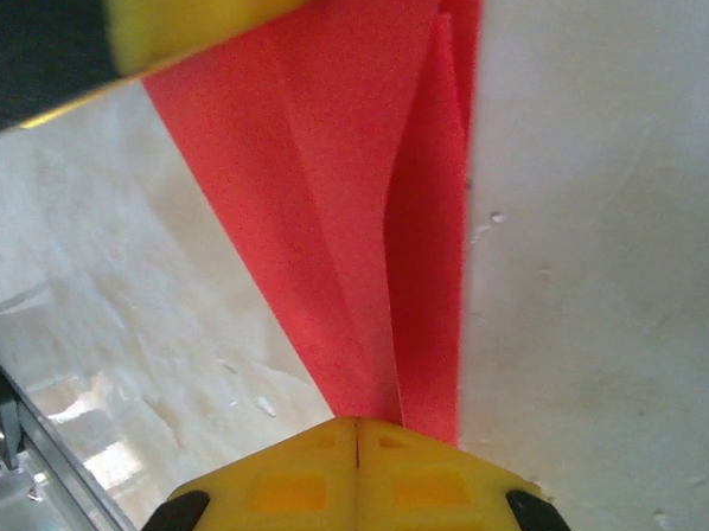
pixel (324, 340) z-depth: 3.9 inches
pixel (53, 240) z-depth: 7.6 inches
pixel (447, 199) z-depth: 3.0 inches
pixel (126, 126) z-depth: 5.3 inches
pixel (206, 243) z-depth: 4.9 inches
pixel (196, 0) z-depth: 2.4 inches
